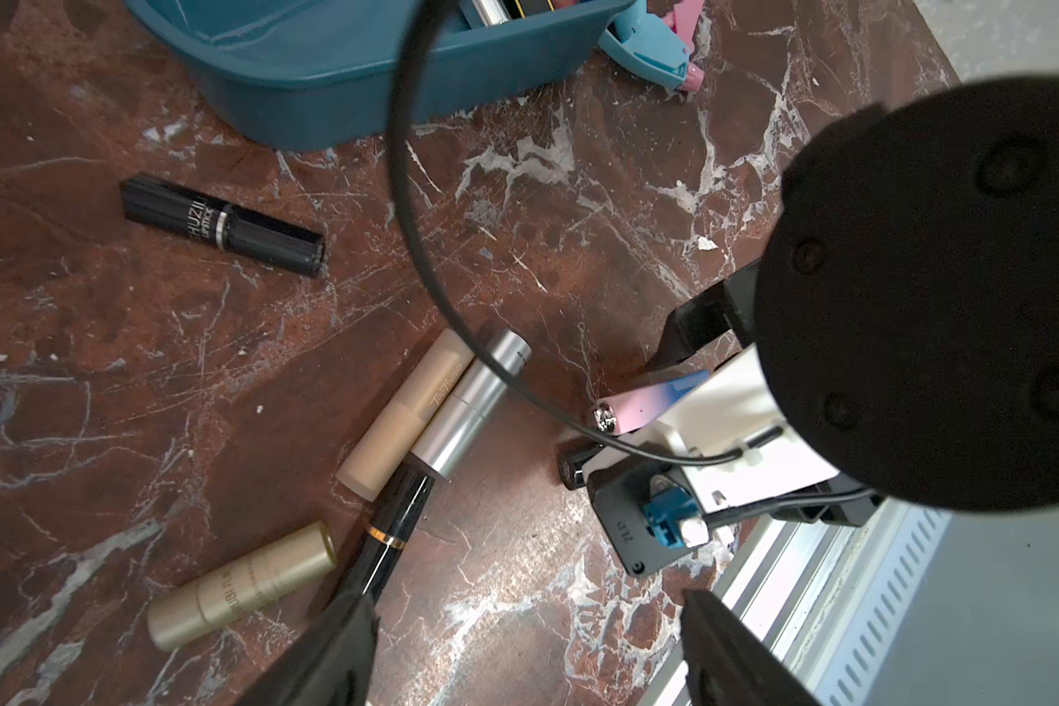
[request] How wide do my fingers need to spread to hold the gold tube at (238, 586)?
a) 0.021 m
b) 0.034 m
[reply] a)
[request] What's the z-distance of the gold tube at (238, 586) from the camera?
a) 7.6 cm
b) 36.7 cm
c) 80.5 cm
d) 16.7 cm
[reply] d)
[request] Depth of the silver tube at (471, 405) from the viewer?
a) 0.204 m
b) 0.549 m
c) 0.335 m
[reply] a)
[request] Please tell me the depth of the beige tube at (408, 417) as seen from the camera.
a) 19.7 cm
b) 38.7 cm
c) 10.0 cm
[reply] a)
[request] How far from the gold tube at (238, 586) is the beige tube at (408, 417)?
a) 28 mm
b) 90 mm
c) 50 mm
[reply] b)
